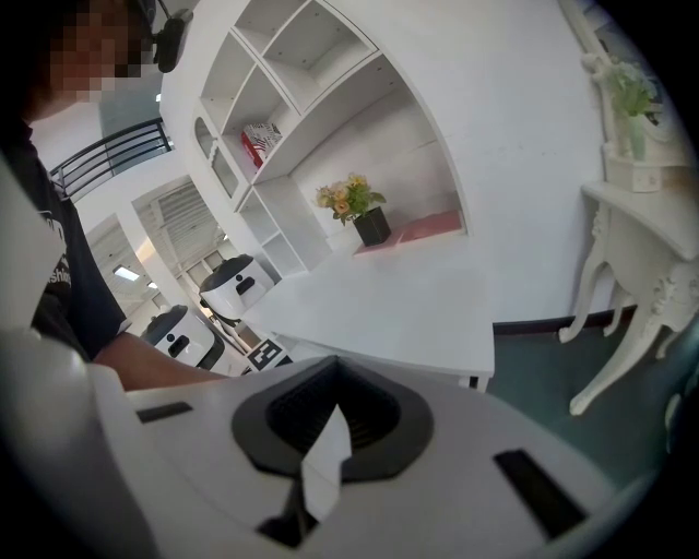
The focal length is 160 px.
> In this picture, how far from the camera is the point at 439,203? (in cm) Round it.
55 cm
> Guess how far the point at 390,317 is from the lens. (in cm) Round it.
31 cm
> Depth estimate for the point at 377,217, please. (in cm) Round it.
58 cm
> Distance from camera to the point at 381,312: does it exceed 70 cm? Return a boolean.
False
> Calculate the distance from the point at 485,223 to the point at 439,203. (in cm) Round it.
23 cm
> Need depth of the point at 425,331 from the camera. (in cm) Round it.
24 cm
